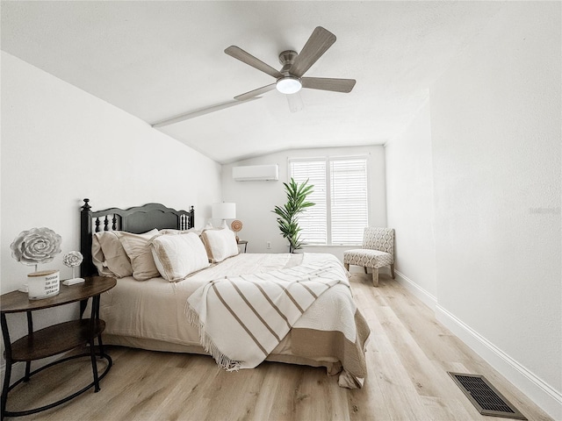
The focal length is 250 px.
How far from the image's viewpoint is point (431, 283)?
3.10 m

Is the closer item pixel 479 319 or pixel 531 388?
pixel 531 388

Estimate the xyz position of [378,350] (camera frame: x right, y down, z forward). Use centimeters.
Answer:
(82, 118, 213)

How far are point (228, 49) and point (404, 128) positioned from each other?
3213mm

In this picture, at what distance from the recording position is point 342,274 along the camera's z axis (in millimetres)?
2283

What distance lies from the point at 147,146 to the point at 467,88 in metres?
3.36

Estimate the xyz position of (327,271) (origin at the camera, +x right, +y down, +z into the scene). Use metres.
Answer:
(0.41, 0.55, 2.27)

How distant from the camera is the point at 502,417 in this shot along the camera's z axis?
1406 millimetres

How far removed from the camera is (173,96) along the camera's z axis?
2.56 meters

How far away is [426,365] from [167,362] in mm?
1991

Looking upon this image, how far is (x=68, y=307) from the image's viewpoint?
2.14m

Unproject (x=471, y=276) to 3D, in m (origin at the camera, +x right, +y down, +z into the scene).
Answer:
(1.61, 0.56, 2.14)

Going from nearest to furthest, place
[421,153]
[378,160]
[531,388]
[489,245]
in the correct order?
[531,388] → [489,245] → [421,153] → [378,160]

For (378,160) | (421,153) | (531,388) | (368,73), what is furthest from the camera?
(378,160)

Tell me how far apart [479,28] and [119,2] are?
2.47 meters

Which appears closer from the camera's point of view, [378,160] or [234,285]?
[234,285]

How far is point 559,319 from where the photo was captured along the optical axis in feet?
4.49

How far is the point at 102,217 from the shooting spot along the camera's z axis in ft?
8.16

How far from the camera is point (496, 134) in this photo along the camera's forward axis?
1.82m

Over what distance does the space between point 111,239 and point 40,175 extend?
27.4 inches

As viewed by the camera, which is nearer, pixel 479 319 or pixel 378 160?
pixel 479 319

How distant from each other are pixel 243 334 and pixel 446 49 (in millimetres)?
2856

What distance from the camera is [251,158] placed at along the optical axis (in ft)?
17.4
